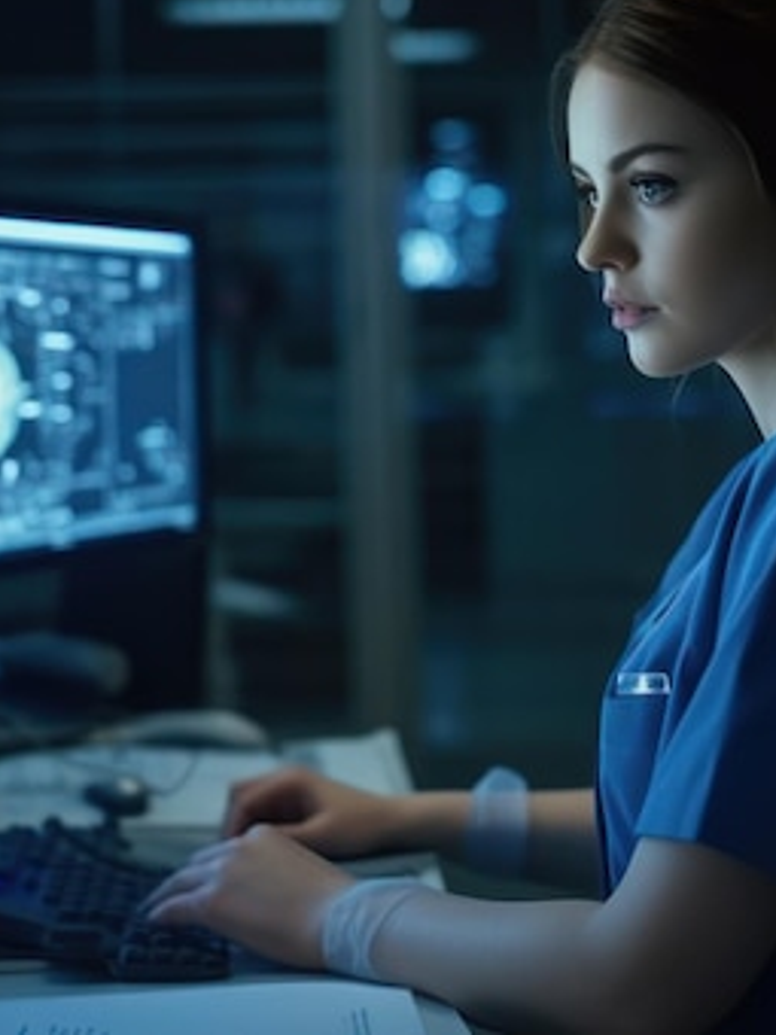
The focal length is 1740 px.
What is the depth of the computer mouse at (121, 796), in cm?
161.3
